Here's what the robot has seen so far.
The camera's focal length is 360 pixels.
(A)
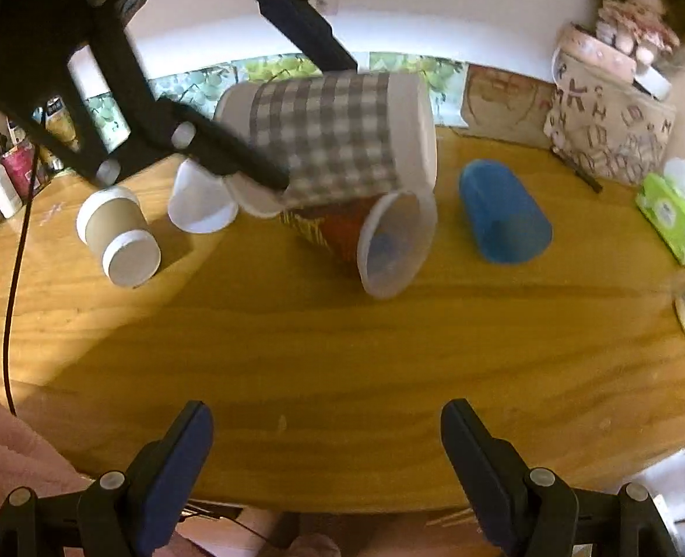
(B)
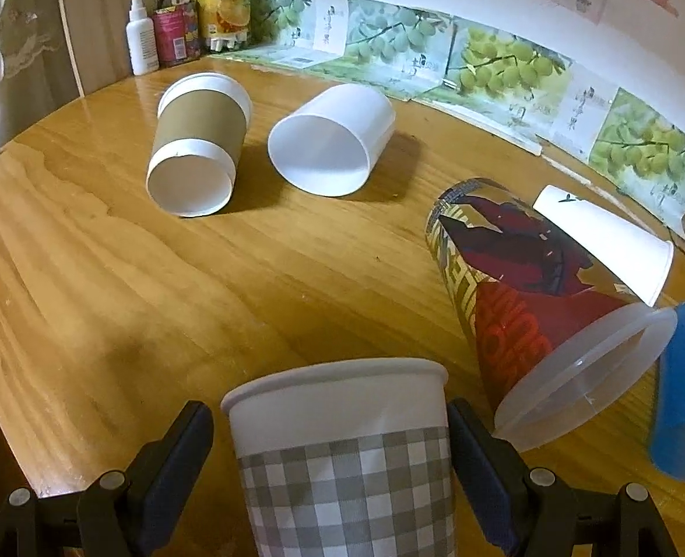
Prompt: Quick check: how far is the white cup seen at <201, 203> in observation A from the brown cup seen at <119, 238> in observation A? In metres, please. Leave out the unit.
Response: 0.085

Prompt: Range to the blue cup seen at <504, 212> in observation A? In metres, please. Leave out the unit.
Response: 0.266

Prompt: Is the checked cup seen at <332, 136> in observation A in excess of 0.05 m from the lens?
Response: Yes.

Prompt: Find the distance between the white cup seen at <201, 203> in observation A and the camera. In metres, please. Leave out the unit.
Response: 0.310

